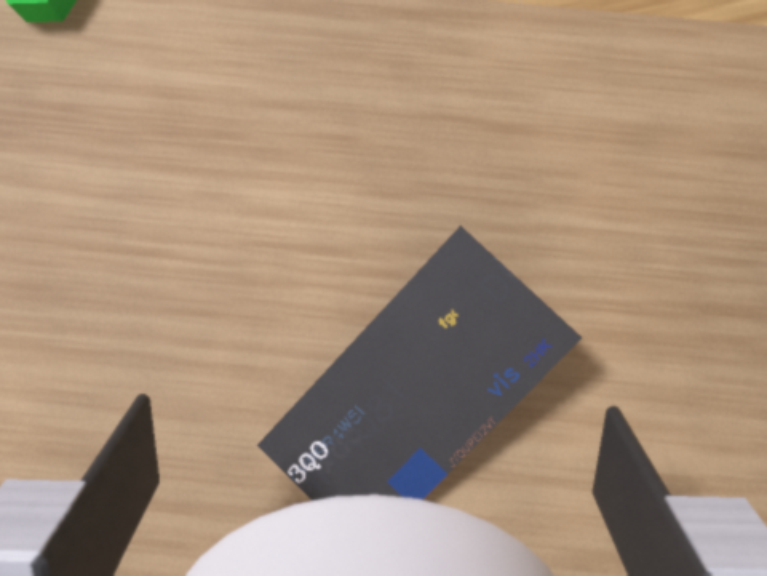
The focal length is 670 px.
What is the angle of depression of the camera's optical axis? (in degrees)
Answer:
82 degrees
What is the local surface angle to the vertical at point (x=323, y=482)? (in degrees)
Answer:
76 degrees
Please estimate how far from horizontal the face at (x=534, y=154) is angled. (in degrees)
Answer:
0 degrees
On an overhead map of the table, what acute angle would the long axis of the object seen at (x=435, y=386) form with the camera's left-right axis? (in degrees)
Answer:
46 degrees
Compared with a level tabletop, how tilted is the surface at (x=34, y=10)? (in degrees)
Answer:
88 degrees
